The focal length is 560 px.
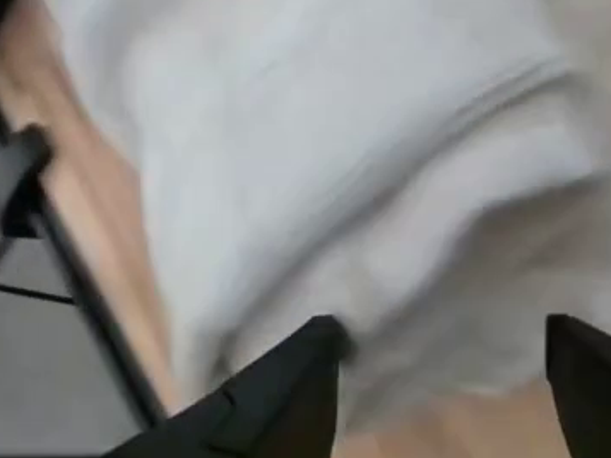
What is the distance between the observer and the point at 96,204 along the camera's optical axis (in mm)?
283

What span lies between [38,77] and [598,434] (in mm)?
332

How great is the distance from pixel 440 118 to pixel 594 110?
0.060 metres

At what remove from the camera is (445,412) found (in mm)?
161

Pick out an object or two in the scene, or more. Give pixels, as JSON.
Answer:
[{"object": "white folds", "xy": [367, 163]}]

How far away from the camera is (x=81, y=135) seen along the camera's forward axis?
29.7cm

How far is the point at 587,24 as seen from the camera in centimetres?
14.0

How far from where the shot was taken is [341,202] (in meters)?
0.112

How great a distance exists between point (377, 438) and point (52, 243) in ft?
0.675

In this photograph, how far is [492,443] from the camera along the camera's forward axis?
0.150 meters

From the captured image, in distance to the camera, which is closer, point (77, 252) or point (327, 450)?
point (327, 450)

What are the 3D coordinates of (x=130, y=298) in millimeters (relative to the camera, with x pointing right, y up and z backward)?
(-75, -31, -258)

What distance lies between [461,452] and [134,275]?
0.164 metres

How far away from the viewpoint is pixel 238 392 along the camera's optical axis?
72 mm

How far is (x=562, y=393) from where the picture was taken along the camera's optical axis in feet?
0.297

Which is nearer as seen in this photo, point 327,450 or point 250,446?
point 250,446

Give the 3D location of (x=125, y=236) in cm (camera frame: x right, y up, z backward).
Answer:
(-7.9, -0.4, -26.6)
